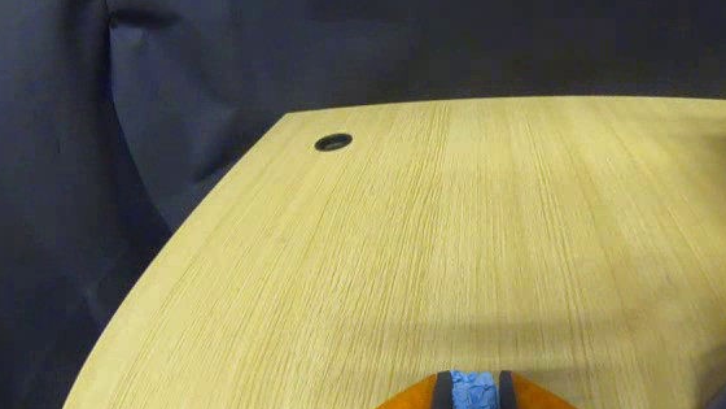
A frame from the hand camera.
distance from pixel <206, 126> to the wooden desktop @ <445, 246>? about 48.7 cm
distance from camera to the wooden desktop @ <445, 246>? about 34.7 cm
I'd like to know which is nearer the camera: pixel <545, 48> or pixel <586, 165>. pixel <586, 165>
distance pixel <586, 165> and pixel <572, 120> about 12.7 cm
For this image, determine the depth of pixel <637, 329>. about 22.4 cm
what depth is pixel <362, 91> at about 62.7 cm
